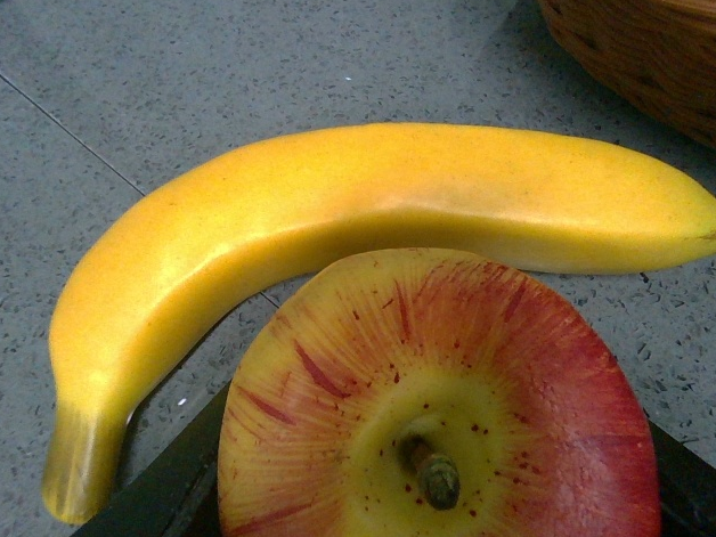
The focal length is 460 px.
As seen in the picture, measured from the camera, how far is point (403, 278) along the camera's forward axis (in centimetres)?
6.7

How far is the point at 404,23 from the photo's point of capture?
203 millimetres

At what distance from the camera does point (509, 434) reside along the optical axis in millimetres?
60

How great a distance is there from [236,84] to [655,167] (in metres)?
0.161

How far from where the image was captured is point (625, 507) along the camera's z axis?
5.7cm

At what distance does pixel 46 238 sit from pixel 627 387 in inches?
7.55

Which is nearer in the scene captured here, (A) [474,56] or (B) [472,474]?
(B) [472,474]

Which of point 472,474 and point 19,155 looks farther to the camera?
point 19,155

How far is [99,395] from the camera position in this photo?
0.386 ft

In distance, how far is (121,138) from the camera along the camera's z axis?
7.55 inches

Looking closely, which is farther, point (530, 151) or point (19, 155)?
point (19, 155)

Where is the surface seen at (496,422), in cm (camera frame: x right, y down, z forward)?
(1.9, 2.1, 6.1)

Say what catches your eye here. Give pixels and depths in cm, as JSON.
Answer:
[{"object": "apple", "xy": [440, 392], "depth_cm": 6.3}]

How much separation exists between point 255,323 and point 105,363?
0.044 m

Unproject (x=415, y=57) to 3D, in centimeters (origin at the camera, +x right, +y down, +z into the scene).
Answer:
(2.4, -8.9, 19.2)

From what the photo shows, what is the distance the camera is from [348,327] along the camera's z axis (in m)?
0.064

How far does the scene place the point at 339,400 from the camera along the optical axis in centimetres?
6.2

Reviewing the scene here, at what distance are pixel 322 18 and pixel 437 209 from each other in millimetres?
145
